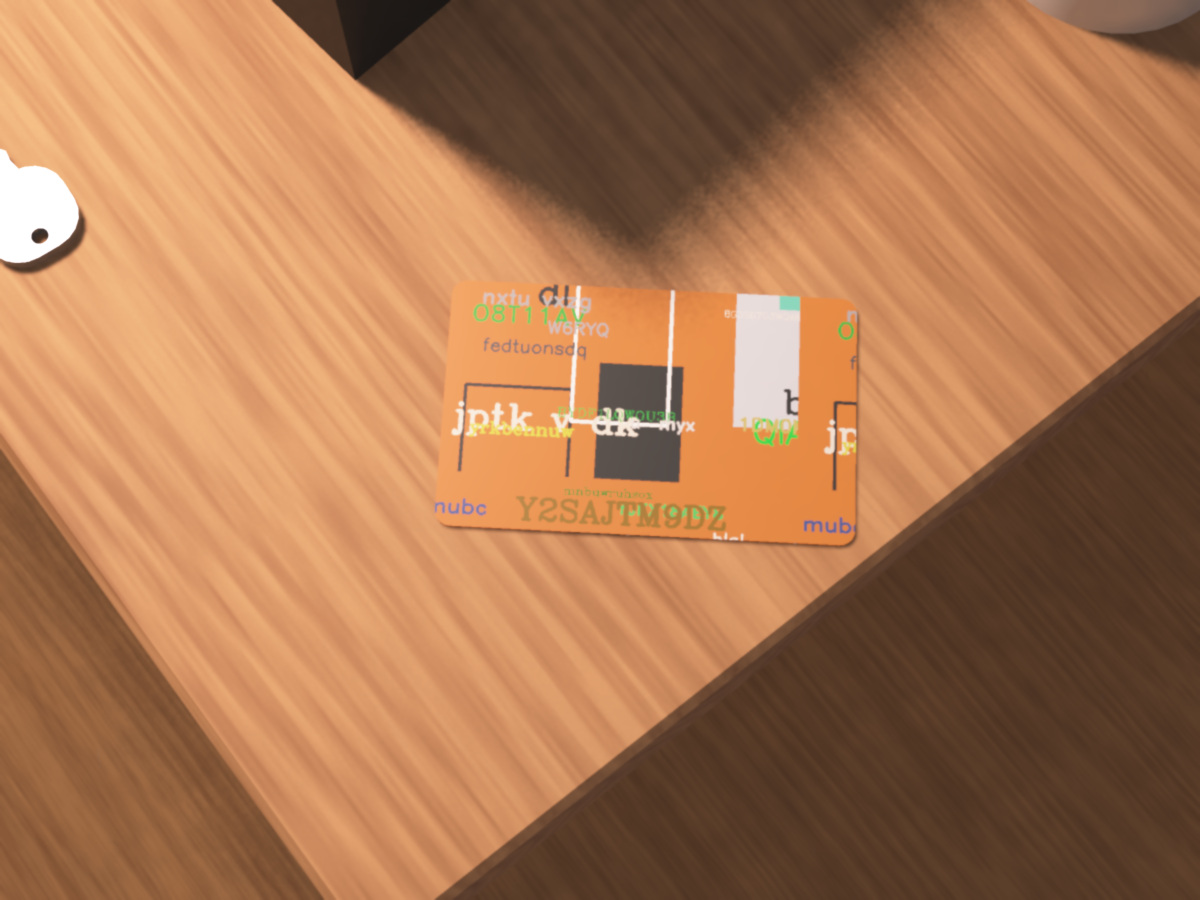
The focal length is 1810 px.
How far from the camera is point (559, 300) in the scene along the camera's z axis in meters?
0.38

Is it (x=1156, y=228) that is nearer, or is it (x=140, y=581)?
(x=140, y=581)

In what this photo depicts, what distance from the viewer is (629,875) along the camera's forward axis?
1053 millimetres

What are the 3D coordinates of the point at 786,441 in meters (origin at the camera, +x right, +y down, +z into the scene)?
(0.039, -0.002, 0.374)

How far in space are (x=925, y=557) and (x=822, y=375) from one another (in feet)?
2.47

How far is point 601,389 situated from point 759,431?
0.112 feet

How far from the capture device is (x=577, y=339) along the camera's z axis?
1.248ft

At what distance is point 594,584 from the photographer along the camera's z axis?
36.6cm

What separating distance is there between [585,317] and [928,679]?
75.4 centimetres

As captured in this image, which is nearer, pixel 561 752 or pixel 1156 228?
pixel 561 752

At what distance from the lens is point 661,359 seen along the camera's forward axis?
1.245 ft

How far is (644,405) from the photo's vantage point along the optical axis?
0.38 m

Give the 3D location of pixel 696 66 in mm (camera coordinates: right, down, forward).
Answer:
(21, -85, 401)

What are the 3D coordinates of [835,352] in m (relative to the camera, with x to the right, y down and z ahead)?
(0.050, -0.021, 0.380)

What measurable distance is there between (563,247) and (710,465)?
0.06 m

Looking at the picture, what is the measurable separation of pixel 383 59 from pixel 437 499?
4.04 inches

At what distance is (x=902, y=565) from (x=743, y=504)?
75.8cm

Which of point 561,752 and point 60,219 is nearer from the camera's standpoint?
point 561,752

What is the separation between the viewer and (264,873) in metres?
1.05

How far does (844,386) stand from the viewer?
0.38 m

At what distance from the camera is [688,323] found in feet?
1.25
